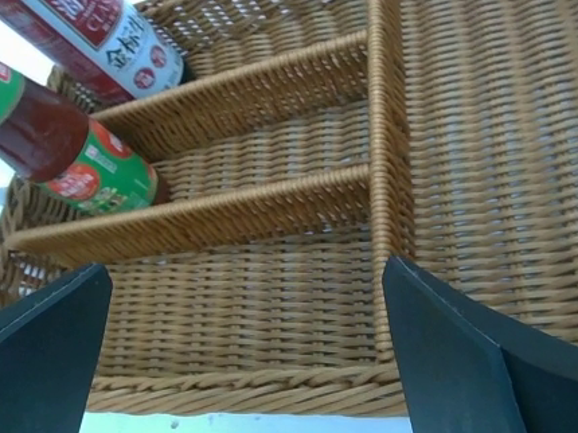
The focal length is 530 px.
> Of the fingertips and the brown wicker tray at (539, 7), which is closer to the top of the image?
the brown wicker tray at (539, 7)
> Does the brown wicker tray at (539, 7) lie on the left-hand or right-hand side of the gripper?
right
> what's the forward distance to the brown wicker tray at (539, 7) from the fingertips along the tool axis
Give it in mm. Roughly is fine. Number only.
188
